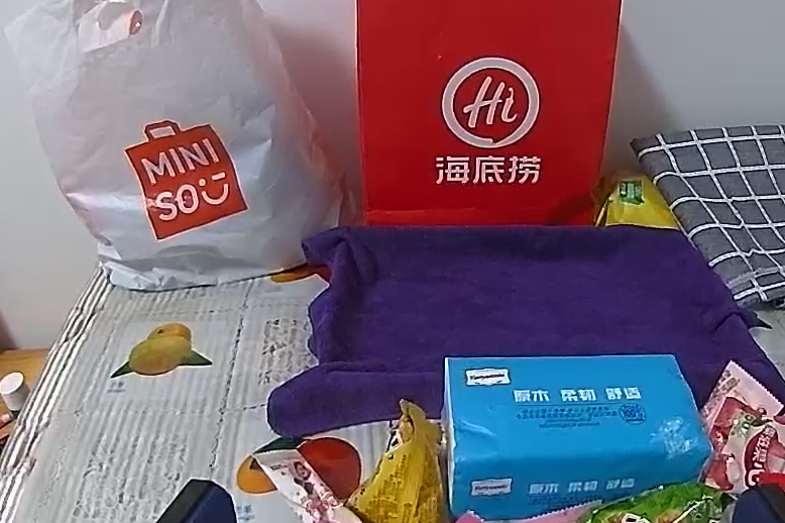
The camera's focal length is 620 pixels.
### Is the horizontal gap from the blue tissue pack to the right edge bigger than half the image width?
no

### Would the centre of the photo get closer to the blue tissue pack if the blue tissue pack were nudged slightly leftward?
yes

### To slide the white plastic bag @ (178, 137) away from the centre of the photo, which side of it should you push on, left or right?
right

